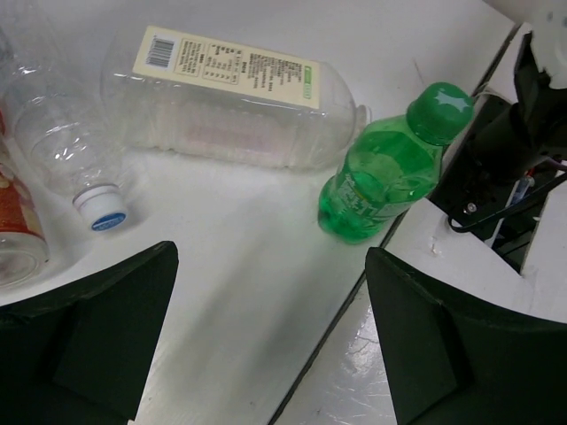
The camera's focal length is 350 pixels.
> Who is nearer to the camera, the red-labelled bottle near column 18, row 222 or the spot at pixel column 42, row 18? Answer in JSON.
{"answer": "red-labelled bottle near column 18, row 222"}
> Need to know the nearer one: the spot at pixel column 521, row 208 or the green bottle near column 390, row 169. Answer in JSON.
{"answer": "green bottle near column 390, row 169"}
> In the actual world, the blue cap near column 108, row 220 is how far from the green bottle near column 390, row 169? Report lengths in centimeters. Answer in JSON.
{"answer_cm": 19.7}
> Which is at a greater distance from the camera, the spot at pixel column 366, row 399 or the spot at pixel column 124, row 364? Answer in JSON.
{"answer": "spot at pixel column 366, row 399"}
